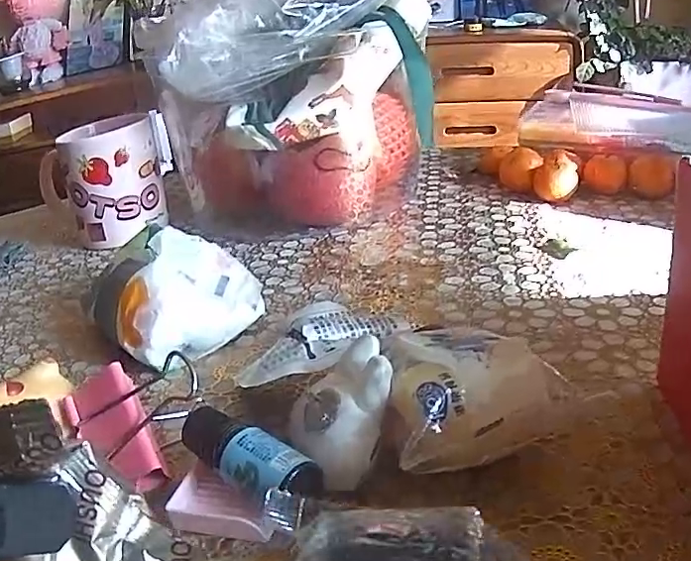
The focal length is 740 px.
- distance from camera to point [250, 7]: 52.4 centimeters
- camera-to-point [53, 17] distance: 208.2 centimeters
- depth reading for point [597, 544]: 23.5 centimeters
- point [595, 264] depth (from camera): 44.2 centimeters
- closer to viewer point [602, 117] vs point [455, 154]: point [602, 117]
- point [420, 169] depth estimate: 65.9 centimeters
